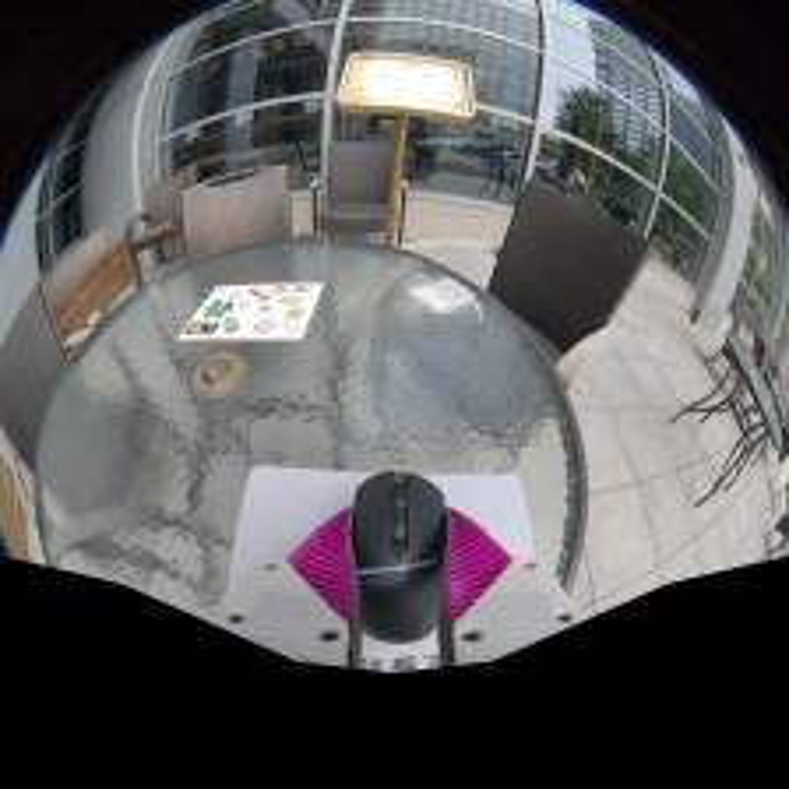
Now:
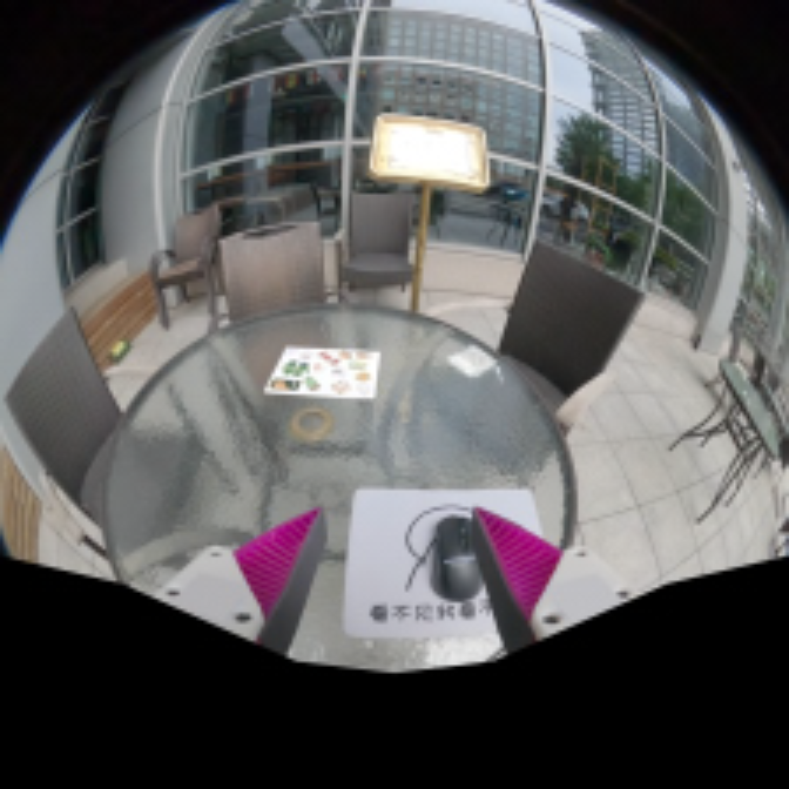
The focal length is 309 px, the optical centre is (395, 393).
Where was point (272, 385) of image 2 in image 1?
[188, 330]
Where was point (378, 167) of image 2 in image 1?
[347, 98]
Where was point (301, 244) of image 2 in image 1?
[266, 188]
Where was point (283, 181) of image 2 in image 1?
[267, 140]
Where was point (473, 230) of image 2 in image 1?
[463, 182]
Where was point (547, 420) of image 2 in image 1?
[543, 372]
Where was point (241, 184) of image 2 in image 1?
[222, 145]
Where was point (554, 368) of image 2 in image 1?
[548, 320]
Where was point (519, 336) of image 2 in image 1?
[509, 281]
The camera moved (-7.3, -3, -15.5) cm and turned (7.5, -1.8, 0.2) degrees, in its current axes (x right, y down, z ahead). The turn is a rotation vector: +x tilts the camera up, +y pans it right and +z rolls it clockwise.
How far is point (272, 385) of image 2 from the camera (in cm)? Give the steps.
In image 1: (188, 330)
Lens distortion: too large to triangulate
Depth ~ 57.8 cm
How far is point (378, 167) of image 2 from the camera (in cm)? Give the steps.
In image 1: (347, 98)
Lens distortion: too large to triangulate
Depth ~ 84.8 cm
